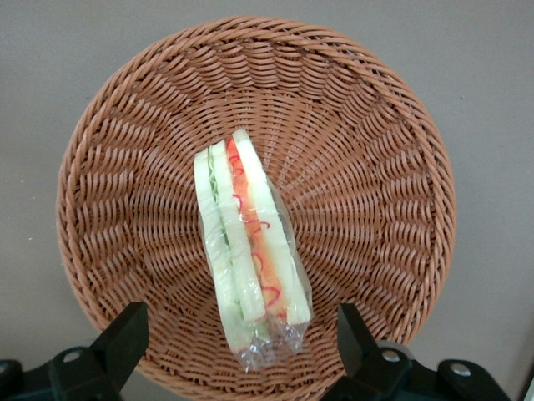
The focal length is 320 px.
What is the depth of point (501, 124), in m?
0.279
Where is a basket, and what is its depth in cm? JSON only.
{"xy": [126, 150], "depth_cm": 25.9}
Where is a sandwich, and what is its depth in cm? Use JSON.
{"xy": [249, 251], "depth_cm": 18.9}
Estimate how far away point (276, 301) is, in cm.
17.5
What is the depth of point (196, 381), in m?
0.264
